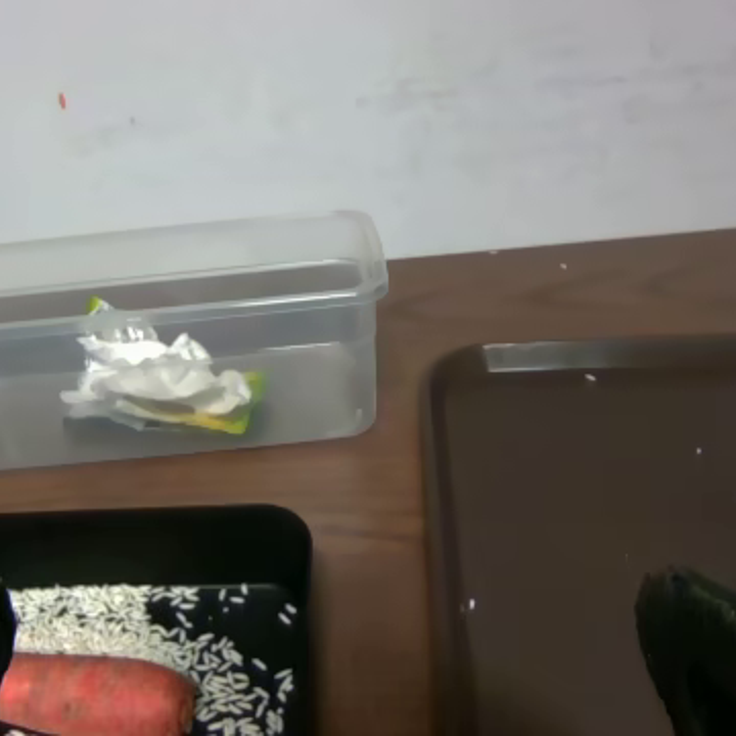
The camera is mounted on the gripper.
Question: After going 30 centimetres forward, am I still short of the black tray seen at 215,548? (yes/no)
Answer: no

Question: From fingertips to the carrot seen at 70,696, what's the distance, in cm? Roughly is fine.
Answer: Distance from the claw tips to the carrot seen at 70,696 is estimated at 19 centimetres.

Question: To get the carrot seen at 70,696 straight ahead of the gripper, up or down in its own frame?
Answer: In the gripper's frame, the vertical direction toward the carrot seen at 70,696 is down.

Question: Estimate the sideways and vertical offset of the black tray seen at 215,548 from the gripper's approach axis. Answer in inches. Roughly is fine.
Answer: Aligning the claw with the black tray seen at 215,548 in the tool frame takes 2 inches to the left and 5 inches down.

